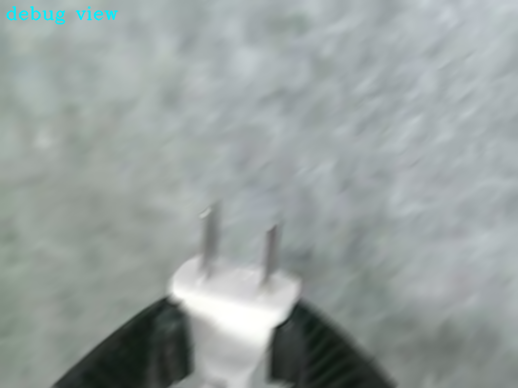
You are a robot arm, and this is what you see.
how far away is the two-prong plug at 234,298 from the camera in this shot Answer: 12.2 centimetres.
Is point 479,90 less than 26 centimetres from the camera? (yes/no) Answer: Yes.
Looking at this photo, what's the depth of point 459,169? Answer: 12.6 centimetres.
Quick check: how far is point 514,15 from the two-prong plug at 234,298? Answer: 7.9 centimetres.
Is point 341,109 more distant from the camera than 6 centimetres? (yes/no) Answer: Yes.
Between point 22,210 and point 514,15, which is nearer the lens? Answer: Point 514,15.
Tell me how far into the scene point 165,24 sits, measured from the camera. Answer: 12.4 centimetres.
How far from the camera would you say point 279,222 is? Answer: 14.0 centimetres.
